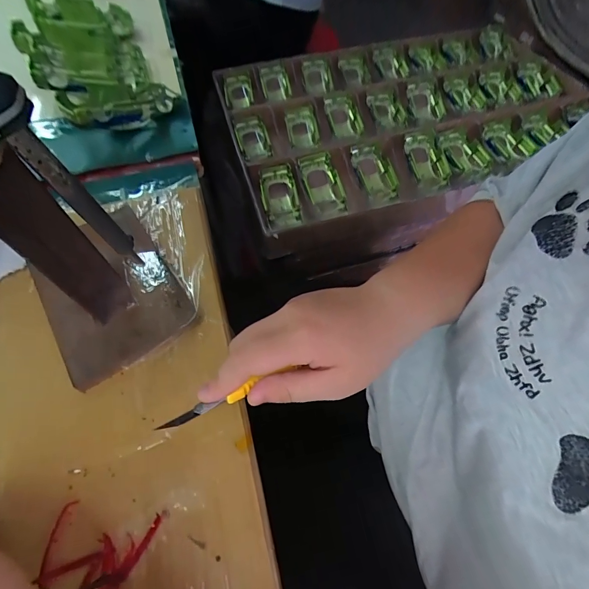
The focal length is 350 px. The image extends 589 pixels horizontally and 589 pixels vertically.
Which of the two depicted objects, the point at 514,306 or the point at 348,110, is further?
the point at 348,110

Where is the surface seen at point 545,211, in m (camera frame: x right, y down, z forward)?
(0.177, -0.058, 0.243)

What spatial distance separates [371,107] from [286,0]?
1.196ft

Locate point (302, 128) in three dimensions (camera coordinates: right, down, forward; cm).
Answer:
(1.5, -32.0, 66.8)

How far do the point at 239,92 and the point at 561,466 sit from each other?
794 millimetres

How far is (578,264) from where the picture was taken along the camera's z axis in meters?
0.22

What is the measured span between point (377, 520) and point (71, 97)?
60.3 cm

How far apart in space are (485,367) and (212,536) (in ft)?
0.72

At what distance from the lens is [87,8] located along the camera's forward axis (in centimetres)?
52.0

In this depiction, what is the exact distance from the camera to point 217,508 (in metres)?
0.22

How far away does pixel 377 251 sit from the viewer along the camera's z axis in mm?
628

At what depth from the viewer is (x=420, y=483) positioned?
0.31 m

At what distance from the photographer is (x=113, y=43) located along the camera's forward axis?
1.682 ft

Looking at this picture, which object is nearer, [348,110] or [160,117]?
[160,117]

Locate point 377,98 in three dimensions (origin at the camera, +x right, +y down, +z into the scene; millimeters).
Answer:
(158, -373, 659)

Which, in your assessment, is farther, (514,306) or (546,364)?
(514,306)

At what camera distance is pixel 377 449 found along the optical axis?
387 mm

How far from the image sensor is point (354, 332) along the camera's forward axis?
22.9 centimetres

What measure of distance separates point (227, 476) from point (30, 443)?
142mm

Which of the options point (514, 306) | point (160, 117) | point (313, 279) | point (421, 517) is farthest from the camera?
point (313, 279)

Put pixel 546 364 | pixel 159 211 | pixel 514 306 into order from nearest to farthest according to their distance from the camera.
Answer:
pixel 546 364, pixel 514 306, pixel 159 211

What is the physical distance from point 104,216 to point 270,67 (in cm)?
63.8

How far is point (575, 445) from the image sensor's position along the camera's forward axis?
212 millimetres
